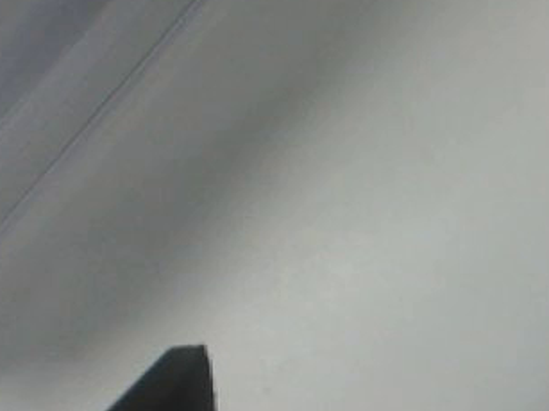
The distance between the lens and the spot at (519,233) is 283 mm.
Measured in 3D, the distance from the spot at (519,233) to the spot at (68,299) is 153 mm.
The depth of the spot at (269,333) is 297 mm.
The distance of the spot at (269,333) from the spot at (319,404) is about 28 mm.
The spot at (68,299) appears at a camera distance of 316 mm.
